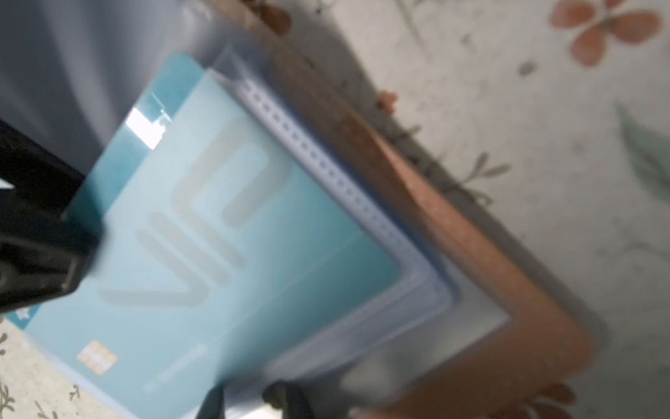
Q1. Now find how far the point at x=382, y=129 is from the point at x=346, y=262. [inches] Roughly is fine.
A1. 1 inch

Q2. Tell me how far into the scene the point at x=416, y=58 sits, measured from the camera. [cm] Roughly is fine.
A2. 7 centimeters

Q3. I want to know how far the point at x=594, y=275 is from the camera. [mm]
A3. 76 millimeters

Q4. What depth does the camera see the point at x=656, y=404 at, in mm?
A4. 82 millimeters

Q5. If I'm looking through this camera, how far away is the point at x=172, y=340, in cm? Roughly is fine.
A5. 8 centimeters

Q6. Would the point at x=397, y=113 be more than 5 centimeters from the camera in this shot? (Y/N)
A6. Y

